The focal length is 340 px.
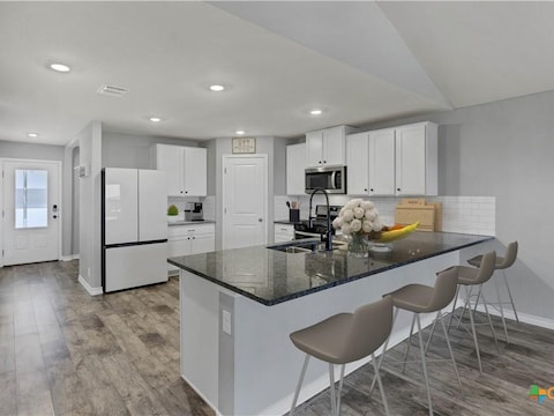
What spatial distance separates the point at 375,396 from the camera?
7.55 feet

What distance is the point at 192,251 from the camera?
5493 mm

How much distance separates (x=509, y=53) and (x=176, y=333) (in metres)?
3.83

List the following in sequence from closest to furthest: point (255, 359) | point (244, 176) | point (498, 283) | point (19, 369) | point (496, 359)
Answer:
point (255, 359)
point (19, 369)
point (496, 359)
point (498, 283)
point (244, 176)

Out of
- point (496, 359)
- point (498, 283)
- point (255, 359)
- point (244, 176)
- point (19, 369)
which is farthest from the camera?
point (244, 176)

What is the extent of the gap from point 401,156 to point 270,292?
10.5ft

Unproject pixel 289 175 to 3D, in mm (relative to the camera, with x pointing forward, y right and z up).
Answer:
(5671, 178, 538)

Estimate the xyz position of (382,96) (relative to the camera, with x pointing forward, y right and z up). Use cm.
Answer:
(354, 104, 111)

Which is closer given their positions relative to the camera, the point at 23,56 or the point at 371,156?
the point at 23,56

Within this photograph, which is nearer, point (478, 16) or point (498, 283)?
point (478, 16)

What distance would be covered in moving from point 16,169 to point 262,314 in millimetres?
6225

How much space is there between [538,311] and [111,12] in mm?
4467

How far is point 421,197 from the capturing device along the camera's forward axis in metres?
4.37

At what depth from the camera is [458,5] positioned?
8.62 ft

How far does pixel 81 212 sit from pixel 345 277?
4593 millimetres

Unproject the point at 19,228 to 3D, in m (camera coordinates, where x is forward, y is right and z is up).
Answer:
(5.96, -4.75, -0.37)

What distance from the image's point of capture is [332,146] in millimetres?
4933

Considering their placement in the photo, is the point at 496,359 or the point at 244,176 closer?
the point at 496,359

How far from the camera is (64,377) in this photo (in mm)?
2360

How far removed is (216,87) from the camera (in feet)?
10.2

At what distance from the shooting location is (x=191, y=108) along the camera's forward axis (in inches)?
150

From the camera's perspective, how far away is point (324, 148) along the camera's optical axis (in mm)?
5035

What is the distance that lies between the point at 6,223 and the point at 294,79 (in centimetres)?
597
